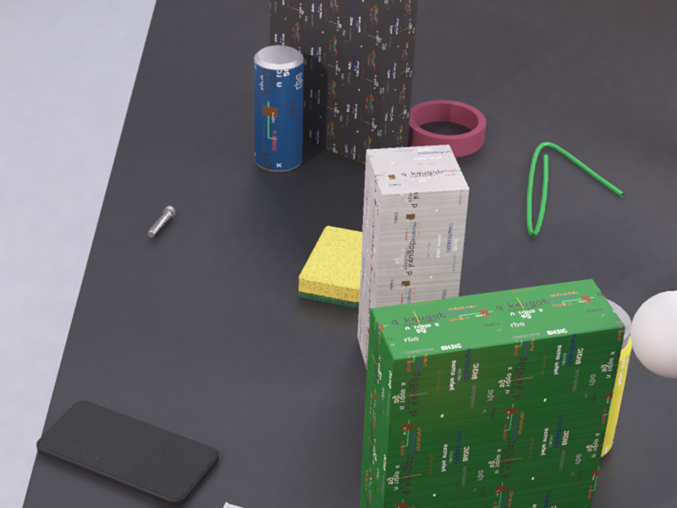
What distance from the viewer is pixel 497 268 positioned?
1355 millimetres

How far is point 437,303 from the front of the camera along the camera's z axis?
37.49 inches

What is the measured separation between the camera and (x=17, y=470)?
2173mm

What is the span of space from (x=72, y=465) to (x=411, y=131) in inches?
24.39

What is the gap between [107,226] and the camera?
1.397 metres

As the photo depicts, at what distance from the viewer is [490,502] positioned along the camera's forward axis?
1005mm

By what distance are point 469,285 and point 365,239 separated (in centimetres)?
19.1

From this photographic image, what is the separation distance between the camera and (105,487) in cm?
108.7

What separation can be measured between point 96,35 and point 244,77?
1912 mm

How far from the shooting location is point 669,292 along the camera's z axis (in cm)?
92.7

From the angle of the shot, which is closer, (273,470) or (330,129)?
(273,470)

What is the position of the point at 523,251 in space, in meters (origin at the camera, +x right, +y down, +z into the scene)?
(0.190, -0.002, 1.381)

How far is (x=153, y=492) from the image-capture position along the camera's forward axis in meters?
1.073

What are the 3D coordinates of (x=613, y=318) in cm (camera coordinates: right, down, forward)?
(19.4, 4.6, 94.4)

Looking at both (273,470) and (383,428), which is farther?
(273,470)

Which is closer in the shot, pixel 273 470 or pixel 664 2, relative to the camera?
pixel 273 470

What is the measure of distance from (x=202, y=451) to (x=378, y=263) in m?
0.214
